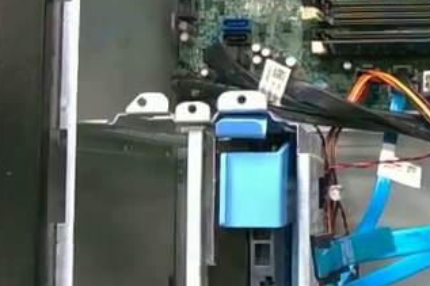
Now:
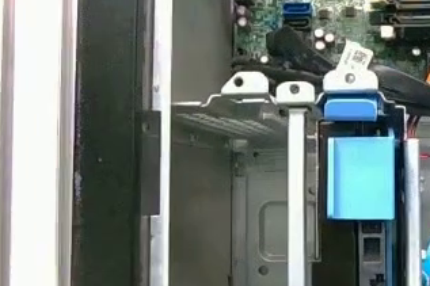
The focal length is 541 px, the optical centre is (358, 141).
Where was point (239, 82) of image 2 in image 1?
[142, 102]
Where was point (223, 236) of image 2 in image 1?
[163, 240]
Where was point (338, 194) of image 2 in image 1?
[229, 204]
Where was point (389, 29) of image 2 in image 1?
[319, 44]
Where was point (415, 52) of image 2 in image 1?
[346, 66]
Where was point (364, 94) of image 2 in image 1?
[255, 113]
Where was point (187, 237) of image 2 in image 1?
[118, 242]
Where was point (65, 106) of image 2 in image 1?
hidden
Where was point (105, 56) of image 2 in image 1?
[14, 79]
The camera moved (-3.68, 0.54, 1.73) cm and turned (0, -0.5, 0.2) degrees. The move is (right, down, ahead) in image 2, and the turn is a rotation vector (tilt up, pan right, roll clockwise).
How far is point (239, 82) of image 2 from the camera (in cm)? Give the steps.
Match in image 1: (142, 102)
Lens distortion: small
Corrected for the turn = (142, 102) rotated by (0, 0.5, -0.2) degrees = (147, 103)
Parallax in x = 147 - 239 = -92 px
Pixels from centre = 147 - 358 = -211 px
Depth = (focal length * move right - pixels from centre * move ahead) / parallax = (541 * (-3.68) - (-211) * 1.73) / (-92) = (-1990.88 - (-365.03)) / (-92) = -1625.85 / (-92) = 17.7 cm
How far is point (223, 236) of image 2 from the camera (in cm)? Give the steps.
Match in image 1: (163, 240)
Lens distortion: small
Corrected for the turn = (163, 240) rotated by (0, 0.5, -0.2) degrees = (169, 240)
Parallax in x = 169 - 223 = -54 px
Pixels from centre = 169 - 358 = -189 px
Depth = (focal length * move right - pixels from centre * move ahead) / parallax = (541 * (-3.68) - (-189) * 1.73) / (-54) = (-1990.88 - (-326.97)) / (-54) = -1663.91 / (-54) = 30.8 cm
